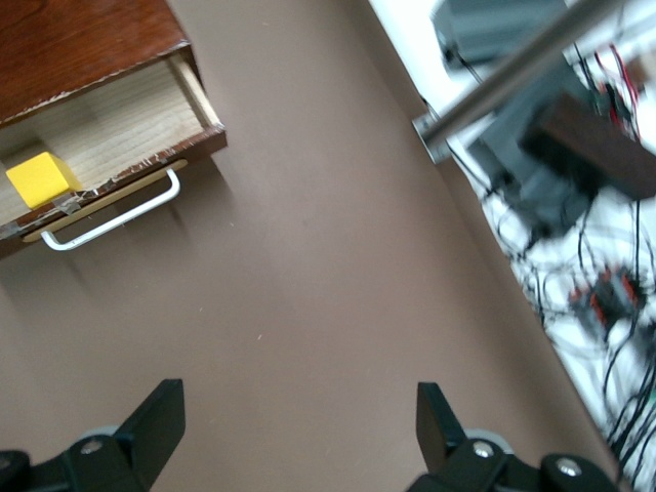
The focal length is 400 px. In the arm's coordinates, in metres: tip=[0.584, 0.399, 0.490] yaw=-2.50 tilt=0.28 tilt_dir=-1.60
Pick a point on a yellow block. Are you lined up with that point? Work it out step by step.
Yellow block: pixel (42, 178)
Going straight down, the gripper lands at: (268, 315)
Gap right in the image ≈ -0.258 m
Gap up in the image ≈ 0.170 m
Image right, in the arm's axes = (cos(yaw), sin(yaw)) = (cos(-2.50), sin(-2.50)) = (-0.801, -0.598)
Image up, in the arm's axes = (-sin(yaw), cos(yaw)) = (0.598, -0.801)
Move = gap right × image right + gap up × image up = -0.258 × (-0.801, -0.598) + 0.170 × (0.598, -0.801) = (0.308, 0.018) m
Goal = tip + move = (0.584, 0.399) + (0.308, 0.018) = (0.892, 0.417) m
Length of the move = √(0.308² + 0.018²) = 0.309 m
Lined up (within 0.02 m)? 0.309 ≥ 0.02, so no
